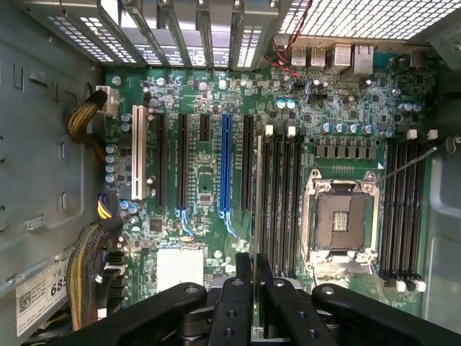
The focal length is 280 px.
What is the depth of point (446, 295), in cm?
26.2
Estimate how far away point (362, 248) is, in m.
0.28
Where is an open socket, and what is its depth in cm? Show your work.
Location: (341, 220)
Endpoints: (339, 262), (341, 179)
Apparent size = √((341 - 339)² + (262 - 179)²) = 83 px
Physical size ≈ 8.3 cm
Depth = focal length × physical size / apparent size = 280 × 8.3 / 83 = 28.0 cm
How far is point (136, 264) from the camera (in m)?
0.28
